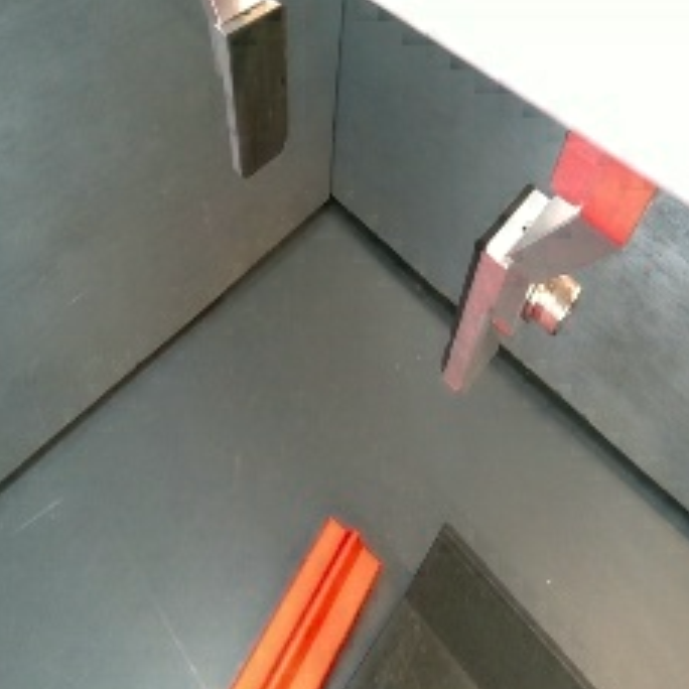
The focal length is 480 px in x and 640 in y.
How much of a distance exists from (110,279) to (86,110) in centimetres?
8.4

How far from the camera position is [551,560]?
0.285 metres

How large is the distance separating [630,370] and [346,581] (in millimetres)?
205

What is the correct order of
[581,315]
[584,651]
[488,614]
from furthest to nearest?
1. [581,315]
2. [584,651]
3. [488,614]

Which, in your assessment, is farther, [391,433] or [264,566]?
[391,433]

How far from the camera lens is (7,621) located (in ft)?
0.832

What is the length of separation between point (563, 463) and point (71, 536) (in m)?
0.311

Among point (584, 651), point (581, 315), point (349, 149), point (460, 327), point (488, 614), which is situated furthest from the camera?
point (349, 149)

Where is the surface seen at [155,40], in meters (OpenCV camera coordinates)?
(-0.131, -0.159, 0.319)

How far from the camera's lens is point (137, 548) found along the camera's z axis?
0.275 metres

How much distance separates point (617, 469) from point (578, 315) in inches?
3.10

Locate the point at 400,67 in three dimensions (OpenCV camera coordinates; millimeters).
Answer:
(44, -166, 378)

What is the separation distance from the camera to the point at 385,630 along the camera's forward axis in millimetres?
256

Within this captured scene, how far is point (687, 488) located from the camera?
0.960ft

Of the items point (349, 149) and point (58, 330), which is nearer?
point (58, 330)

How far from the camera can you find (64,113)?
0.953 ft

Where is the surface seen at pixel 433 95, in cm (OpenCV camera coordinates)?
(6.8, -14.4, 36.5)

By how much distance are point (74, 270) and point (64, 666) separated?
0.578 ft

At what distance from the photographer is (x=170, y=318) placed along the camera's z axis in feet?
1.099

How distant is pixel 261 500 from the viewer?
0.292 m

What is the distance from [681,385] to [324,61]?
12.32 inches

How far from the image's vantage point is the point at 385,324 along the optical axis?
1.178 ft

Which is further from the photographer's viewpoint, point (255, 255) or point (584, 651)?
point (255, 255)
